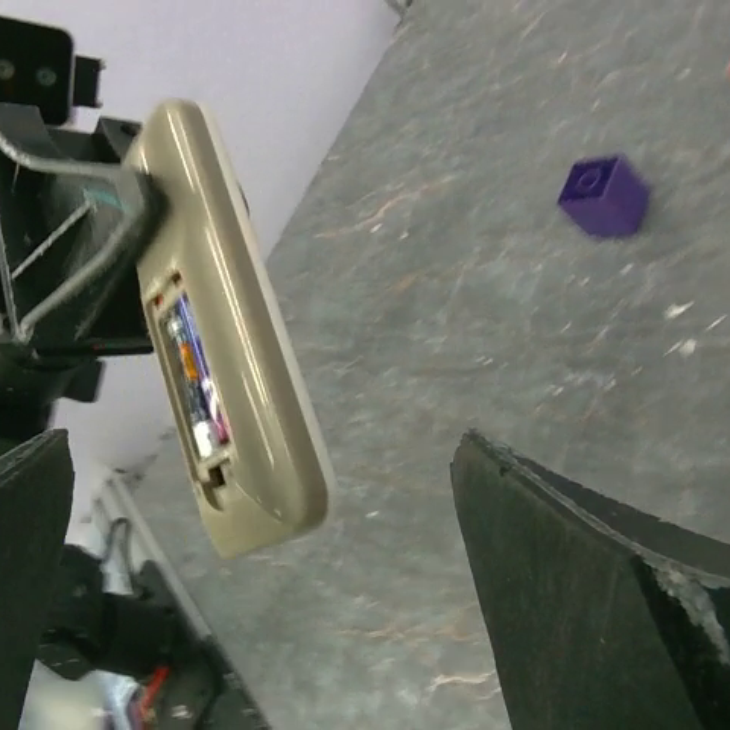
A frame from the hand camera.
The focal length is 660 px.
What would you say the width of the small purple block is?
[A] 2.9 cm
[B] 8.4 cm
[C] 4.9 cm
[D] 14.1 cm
[C]
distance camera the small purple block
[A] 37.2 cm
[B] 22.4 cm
[A]
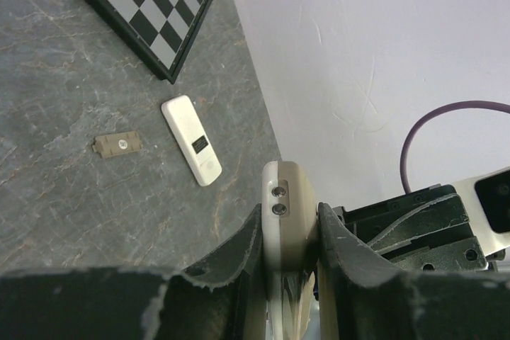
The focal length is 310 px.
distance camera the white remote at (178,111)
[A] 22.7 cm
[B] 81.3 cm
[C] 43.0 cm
[C]
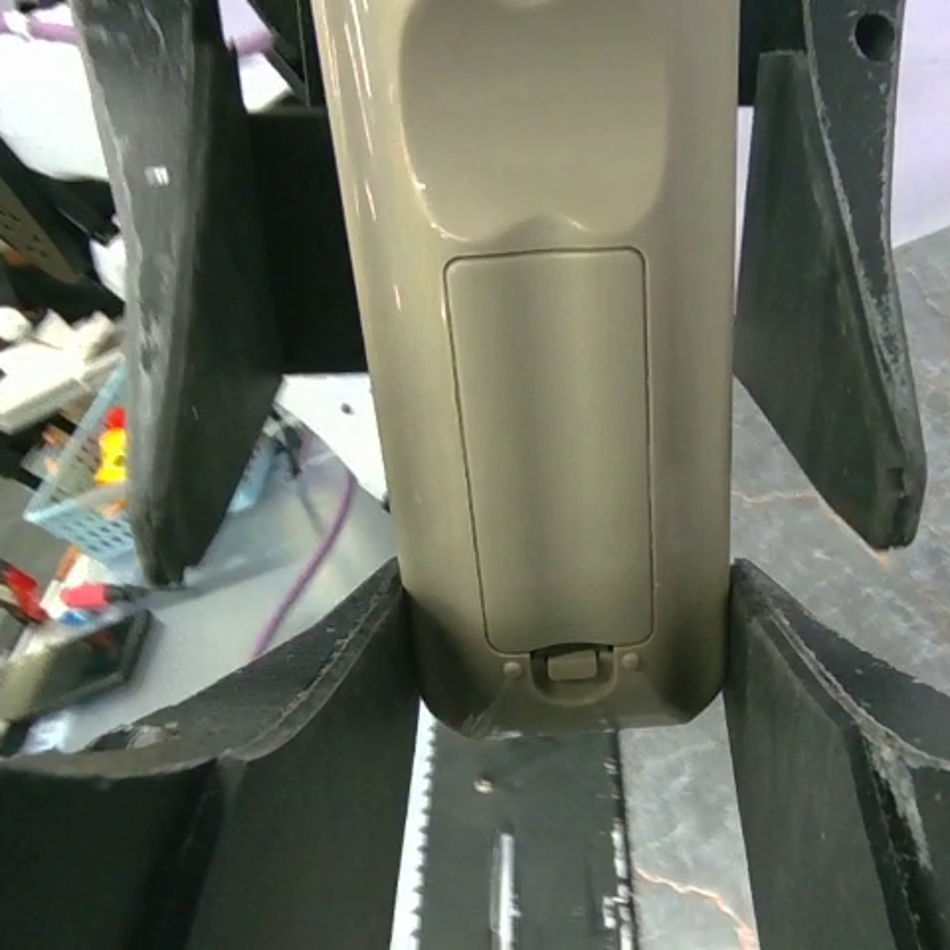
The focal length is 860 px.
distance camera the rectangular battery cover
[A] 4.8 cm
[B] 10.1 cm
[B]
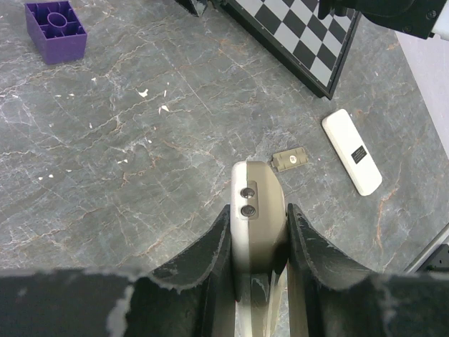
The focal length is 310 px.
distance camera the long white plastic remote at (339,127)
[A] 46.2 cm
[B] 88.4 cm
[A]
